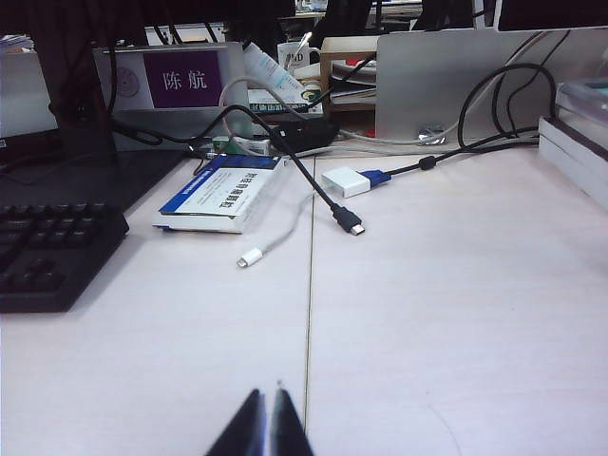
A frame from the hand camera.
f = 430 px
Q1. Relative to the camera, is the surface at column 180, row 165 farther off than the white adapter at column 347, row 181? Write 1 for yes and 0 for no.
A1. 1

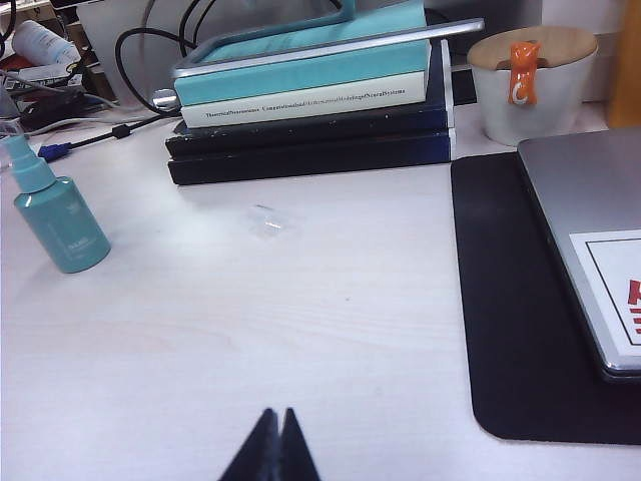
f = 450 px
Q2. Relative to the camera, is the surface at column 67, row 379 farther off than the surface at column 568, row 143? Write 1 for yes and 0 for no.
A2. 0

